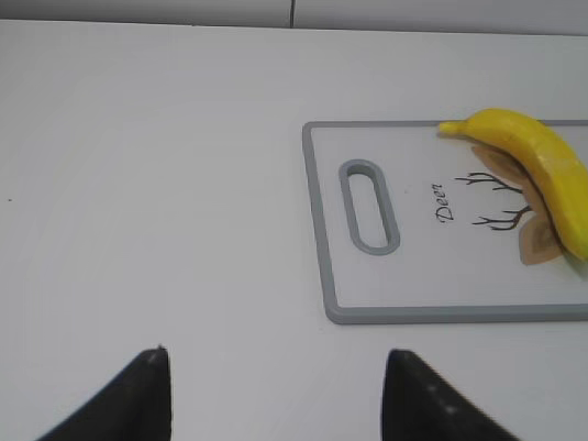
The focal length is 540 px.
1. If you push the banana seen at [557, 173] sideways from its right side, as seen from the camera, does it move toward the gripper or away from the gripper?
toward the gripper
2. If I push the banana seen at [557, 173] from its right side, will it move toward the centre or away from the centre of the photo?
toward the centre
